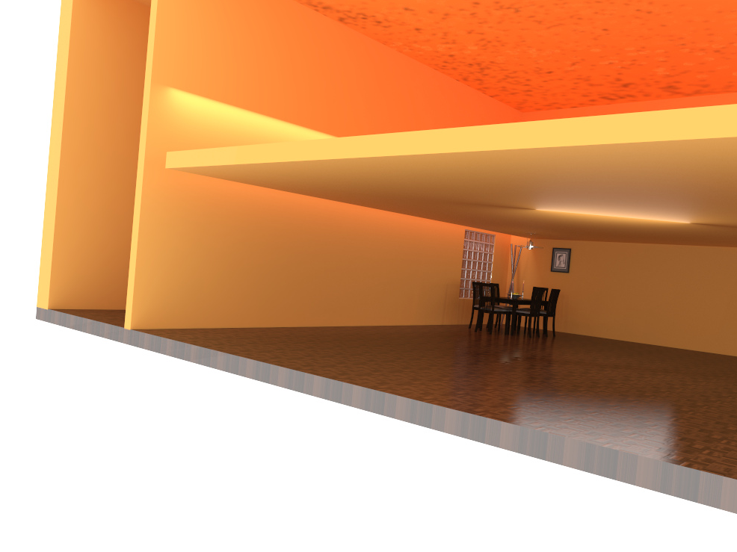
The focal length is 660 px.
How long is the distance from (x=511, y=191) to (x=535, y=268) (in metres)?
6.81

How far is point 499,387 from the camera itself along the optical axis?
5448mm

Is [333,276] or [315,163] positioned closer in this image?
[315,163]

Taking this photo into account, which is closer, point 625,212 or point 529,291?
point 625,212

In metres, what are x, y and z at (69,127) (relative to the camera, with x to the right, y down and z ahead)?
(-3.81, -1.89, 8.44)

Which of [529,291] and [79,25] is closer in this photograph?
[79,25]

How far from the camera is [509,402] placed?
4.82 metres

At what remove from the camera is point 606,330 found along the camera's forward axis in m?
11.8

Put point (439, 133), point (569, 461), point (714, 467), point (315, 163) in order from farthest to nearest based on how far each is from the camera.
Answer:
point (315, 163) > point (439, 133) > point (569, 461) > point (714, 467)

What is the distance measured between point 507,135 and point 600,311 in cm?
846

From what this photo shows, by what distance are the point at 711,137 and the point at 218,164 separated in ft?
13.9

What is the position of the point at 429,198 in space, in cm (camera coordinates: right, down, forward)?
(68, -87, 740)

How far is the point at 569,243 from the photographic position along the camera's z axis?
12.3 metres

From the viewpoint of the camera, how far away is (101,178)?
8.81 m

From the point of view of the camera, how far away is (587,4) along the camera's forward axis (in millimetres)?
7806

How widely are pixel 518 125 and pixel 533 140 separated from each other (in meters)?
0.15

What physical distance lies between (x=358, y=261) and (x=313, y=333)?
5.99 ft

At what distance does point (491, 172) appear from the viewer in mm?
5216

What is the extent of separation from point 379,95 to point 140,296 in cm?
475

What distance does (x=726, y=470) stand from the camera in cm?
343

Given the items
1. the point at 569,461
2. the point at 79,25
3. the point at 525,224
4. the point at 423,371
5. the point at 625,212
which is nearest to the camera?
the point at 569,461

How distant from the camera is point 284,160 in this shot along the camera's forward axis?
18.4ft

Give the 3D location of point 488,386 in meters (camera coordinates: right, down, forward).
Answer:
(0.98, 0.91, 5.44)
